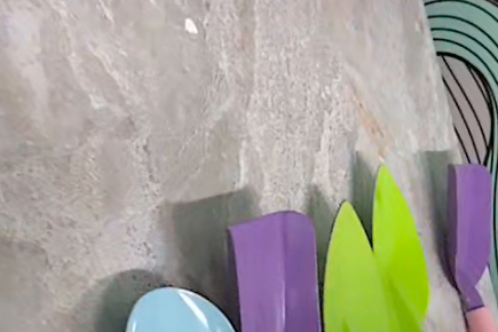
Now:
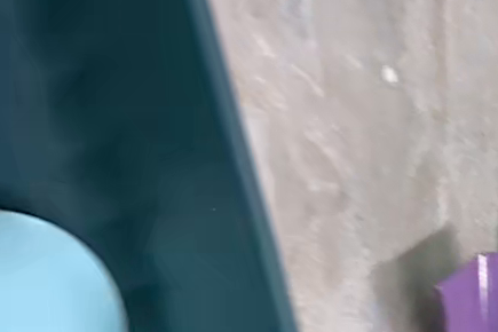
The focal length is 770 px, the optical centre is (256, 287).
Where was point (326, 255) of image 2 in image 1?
[107, 177]
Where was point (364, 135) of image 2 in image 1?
[157, 72]
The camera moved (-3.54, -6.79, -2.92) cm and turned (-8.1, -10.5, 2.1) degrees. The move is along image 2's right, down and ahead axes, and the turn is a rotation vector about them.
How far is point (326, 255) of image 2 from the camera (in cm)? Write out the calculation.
In image 1: (107, 177)
Lens distortion: small, but non-square pixels can throw off triangulation
Depth by eye ~ 32.0 cm
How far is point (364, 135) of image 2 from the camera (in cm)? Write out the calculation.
In image 1: (157, 72)
Lens distortion: small, but non-square pixels can throw off triangulation
Depth by eye ~ 34.6 cm
